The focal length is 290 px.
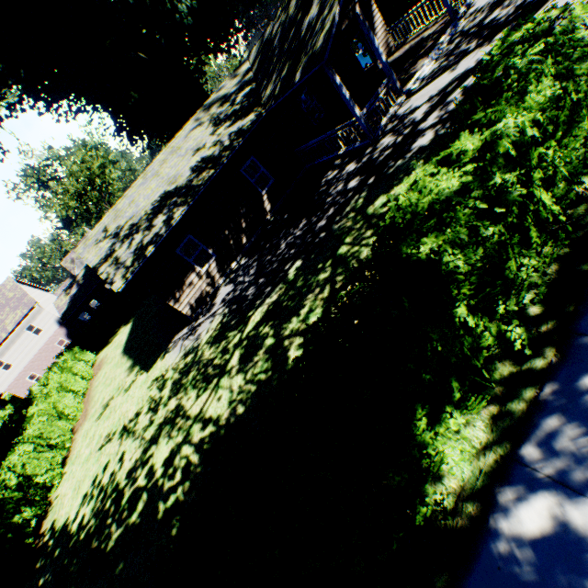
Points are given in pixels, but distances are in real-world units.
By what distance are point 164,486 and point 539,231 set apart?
10.0 meters

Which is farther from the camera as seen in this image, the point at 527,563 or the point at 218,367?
the point at 218,367

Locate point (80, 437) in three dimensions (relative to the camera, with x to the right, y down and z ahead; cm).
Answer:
(-1150, 774, 1583)

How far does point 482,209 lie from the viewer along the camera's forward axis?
3.37 m

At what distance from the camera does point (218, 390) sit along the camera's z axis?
9031 millimetres

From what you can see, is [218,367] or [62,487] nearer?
[218,367]

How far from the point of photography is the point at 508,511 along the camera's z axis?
3240 millimetres

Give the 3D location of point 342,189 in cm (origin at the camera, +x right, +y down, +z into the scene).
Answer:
(188, -407, 1148)

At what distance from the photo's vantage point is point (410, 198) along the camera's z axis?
4273 mm

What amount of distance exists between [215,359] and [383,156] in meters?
9.49

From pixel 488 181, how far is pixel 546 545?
3.88 meters

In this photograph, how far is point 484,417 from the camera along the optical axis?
3.98 meters

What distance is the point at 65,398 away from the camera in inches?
744

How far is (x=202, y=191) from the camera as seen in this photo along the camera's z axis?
13547 mm

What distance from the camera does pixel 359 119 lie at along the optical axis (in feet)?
37.5

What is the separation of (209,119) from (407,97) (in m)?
10.2

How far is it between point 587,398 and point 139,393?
15.1 m

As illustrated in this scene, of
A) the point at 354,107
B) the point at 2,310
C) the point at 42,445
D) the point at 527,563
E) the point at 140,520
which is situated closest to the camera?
the point at 527,563

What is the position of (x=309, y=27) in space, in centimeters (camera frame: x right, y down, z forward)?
(57, -1009, 1112)

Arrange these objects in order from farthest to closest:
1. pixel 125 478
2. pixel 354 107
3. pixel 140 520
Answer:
pixel 354 107 → pixel 125 478 → pixel 140 520

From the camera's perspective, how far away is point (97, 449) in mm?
13047

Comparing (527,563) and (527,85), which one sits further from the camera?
(527,85)

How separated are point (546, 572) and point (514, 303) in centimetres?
283
